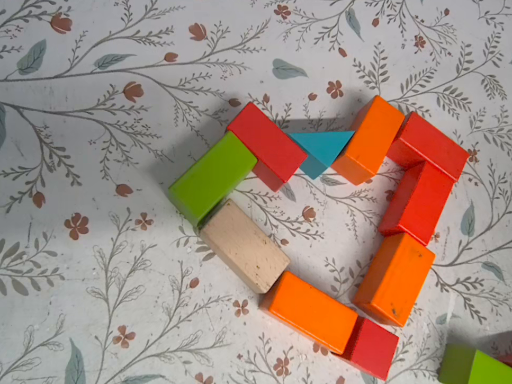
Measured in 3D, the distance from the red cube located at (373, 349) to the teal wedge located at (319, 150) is 13.8 cm.
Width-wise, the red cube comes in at 3.3 cm.
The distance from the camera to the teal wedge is 27.1 cm.
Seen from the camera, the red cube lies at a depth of 24.5 cm.
